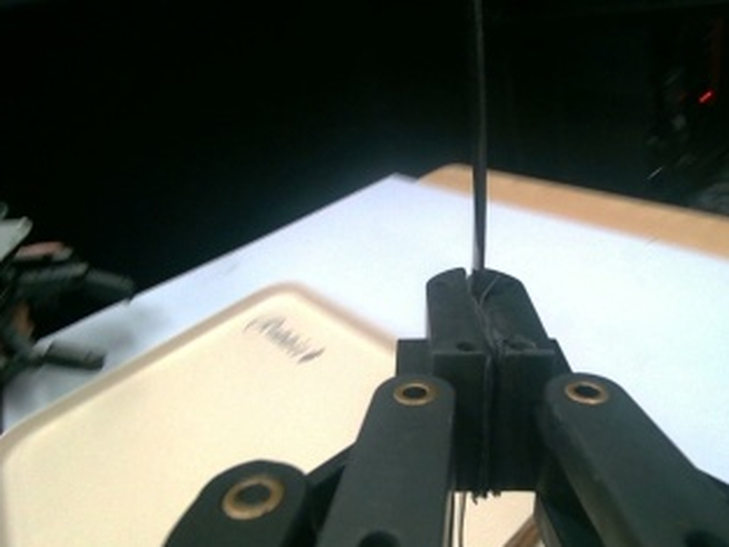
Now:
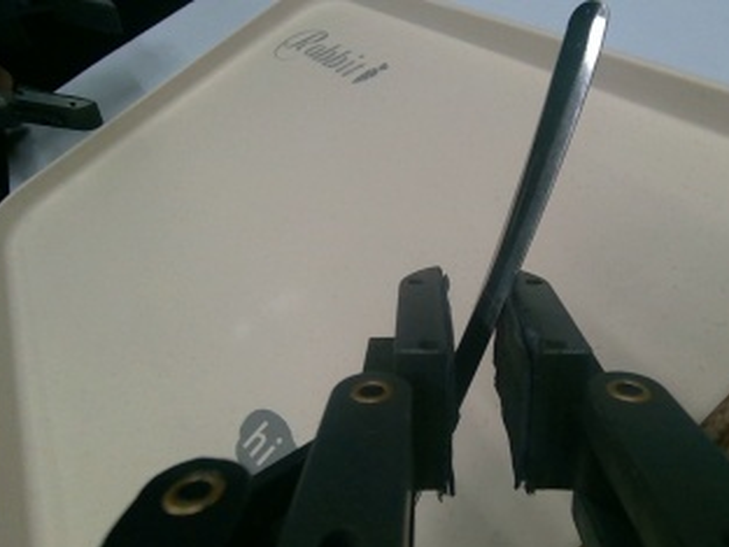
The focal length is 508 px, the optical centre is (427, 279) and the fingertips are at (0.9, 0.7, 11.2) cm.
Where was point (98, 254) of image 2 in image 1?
[93, 477]
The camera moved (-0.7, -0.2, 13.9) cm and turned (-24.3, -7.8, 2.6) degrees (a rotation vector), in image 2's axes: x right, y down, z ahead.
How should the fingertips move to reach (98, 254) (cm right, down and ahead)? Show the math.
In image 1: (93, 477)
Lens distortion: small
With the camera's turn undone = (93, 477) rotated by (24.3, 7.8, -2.6) degrees = (207, 258)
Disparity in x = 207 - 98 = 109 px
Pixels from centre = 207 - 427 = -220 px
Depth = (focal length * move right - pixels from centre * move ahead) / disparity = (508 * (-0.7) - (-220) * 13.9) / 109 = (-355.6 - (-3058)) / 109 = 2702.4 / 109 = 24.8 cm
Right of the camera = (x - centre x) * depth / focal length = (98 - 427) * 24.8 / 508 = -16.1 cm
Down from the camera = (y - centre y) * depth / focal length = (254 - 279) * 24.8 / 508 = -1.2 cm
From the fingertips = (right, down, depth) - fingertips = (-16.1, -1.2, 24.8) - (0.9, 0.7, 11.2) = (-17.0, -1.9, 13.6) cm
Between the fingers? no
